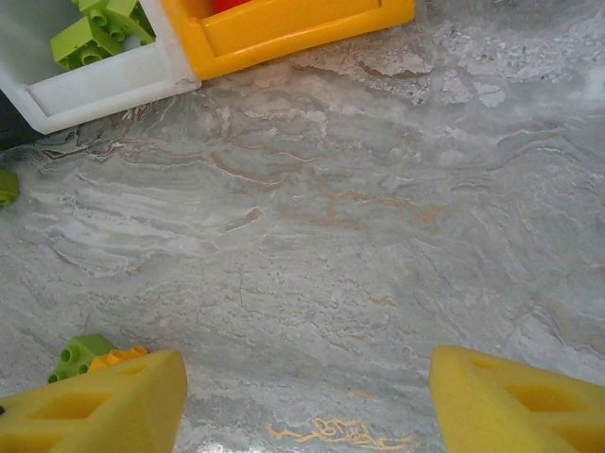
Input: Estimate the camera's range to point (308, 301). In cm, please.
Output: About 19.8cm
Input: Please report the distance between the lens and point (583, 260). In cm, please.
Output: About 16.4cm
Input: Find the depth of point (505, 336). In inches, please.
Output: About 6.6in
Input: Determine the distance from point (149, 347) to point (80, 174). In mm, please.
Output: About 135mm
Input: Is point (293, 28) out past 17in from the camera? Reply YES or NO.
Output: NO
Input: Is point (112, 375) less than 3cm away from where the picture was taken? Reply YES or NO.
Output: NO
